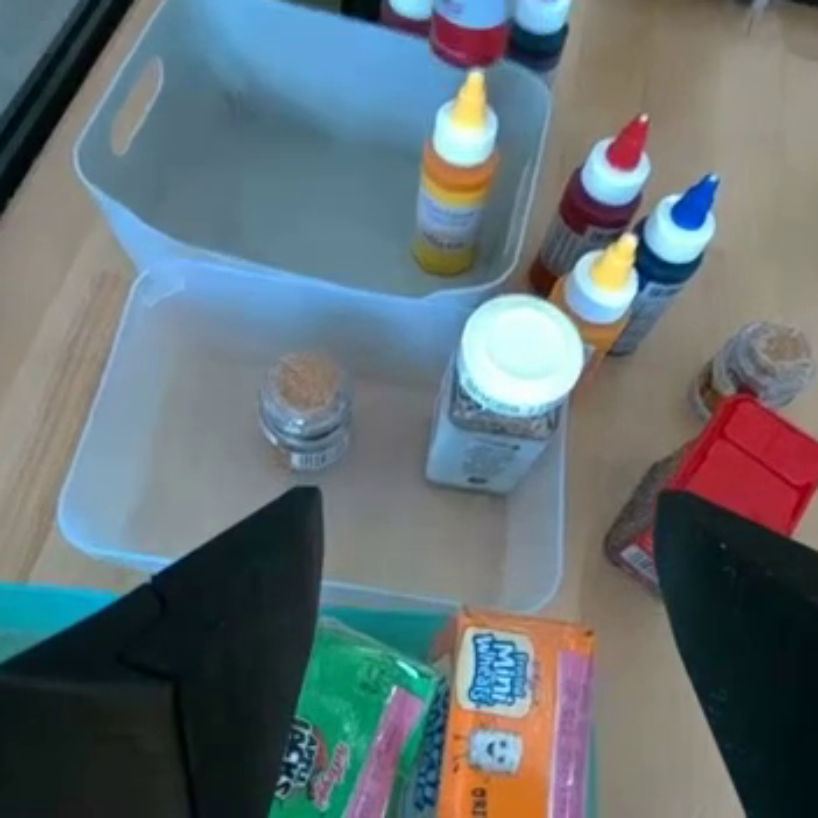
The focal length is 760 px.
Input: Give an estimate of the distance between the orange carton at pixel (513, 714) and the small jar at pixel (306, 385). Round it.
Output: The distance is about 16cm.
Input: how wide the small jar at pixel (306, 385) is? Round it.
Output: Looks like 4cm.
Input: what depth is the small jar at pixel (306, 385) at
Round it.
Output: About 31cm.
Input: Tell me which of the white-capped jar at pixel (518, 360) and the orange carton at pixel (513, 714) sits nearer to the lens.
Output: That would be the orange carton.
